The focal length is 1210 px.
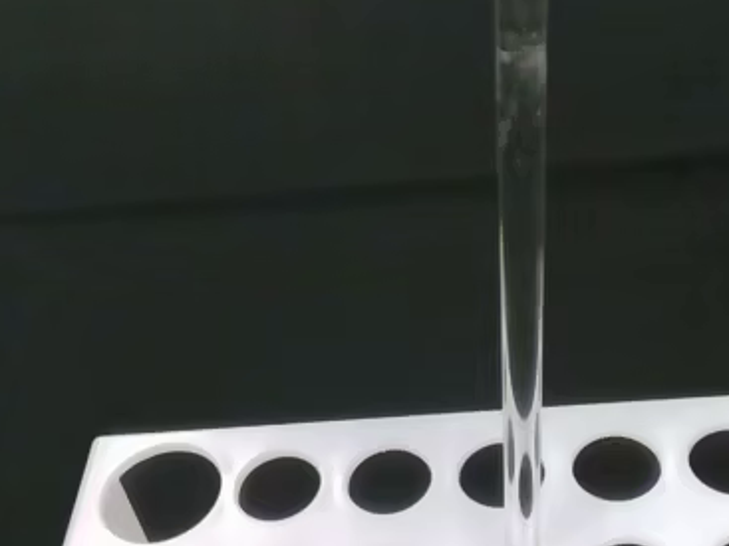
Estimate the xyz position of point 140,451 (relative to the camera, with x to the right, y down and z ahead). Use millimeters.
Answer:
(-60, 48, 327)

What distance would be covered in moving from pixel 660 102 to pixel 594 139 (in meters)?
0.04

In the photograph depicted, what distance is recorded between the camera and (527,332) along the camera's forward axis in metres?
0.23

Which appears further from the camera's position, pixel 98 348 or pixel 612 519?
pixel 98 348

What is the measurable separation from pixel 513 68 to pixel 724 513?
0.465 feet

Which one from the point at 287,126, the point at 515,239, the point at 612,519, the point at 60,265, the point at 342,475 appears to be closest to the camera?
the point at 515,239

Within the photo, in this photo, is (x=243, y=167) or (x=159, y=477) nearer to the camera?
(x=159, y=477)

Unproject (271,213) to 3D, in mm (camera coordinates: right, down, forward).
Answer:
(-41, -26, 530)

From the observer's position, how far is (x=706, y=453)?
30.4 cm

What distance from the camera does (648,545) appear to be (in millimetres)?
281

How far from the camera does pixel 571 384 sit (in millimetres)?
432

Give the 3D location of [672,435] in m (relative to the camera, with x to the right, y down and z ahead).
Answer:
(0.077, 0.041, 0.302)

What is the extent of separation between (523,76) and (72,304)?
1.139 ft

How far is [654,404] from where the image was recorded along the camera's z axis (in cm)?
31.1

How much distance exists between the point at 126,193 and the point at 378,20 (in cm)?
17.0

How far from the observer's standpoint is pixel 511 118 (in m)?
0.20

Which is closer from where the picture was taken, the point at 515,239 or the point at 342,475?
the point at 515,239

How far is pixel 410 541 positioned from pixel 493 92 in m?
0.32

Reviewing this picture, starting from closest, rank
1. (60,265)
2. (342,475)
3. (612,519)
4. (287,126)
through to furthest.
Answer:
(612,519)
(342,475)
(60,265)
(287,126)

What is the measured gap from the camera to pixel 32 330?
497 millimetres

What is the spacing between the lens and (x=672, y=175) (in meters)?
0.51

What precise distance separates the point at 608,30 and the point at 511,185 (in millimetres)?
416

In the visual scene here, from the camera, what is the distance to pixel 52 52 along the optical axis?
658mm
